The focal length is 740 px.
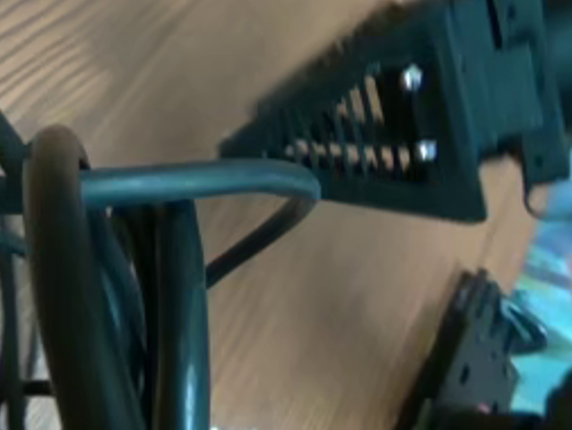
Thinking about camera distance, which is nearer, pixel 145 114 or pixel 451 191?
pixel 451 191

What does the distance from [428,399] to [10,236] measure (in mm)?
301

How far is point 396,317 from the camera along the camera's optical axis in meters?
0.528

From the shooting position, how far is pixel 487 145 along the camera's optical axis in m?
0.225

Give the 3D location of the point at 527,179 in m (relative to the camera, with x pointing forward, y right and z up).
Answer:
(0.240, 0.074, 0.011)

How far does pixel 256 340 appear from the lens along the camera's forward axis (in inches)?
17.24

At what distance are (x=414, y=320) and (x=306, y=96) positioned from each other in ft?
1.122

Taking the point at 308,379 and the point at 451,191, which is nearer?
the point at 451,191

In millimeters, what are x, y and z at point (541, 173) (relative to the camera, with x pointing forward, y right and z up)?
(239, 77, 13)

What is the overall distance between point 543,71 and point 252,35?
284mm

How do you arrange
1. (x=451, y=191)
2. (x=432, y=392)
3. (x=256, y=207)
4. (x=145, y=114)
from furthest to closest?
(x=432, y=392)
(x=256, y=207)
(x=145, y=114)
(x=451, y=191)

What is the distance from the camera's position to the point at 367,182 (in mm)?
232

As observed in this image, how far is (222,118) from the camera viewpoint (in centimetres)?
45.4

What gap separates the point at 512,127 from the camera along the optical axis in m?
0.231

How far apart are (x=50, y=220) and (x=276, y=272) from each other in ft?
1.264

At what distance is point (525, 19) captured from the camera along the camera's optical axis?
0.745ft

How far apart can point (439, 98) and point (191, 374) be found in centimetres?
15.4

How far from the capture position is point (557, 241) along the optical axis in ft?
3.603

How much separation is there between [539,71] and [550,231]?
0.912m

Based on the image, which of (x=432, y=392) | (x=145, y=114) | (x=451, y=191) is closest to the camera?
(x=451, y=191)

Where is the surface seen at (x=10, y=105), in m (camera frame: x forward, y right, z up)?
(0.357, -0.139, 0.056)

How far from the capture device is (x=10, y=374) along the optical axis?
322 millimetres

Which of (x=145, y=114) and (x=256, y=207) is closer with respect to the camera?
(x=145, y=114)
